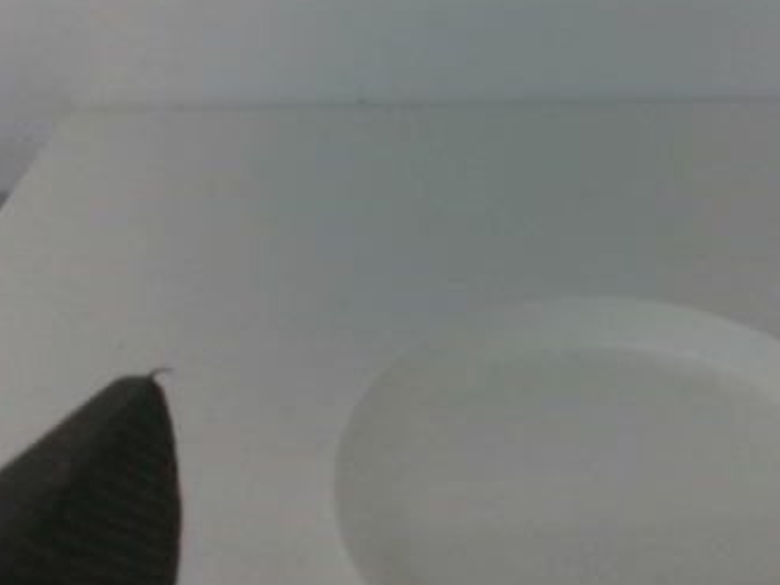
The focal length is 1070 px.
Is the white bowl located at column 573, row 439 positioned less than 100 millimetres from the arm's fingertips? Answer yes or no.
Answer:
No.
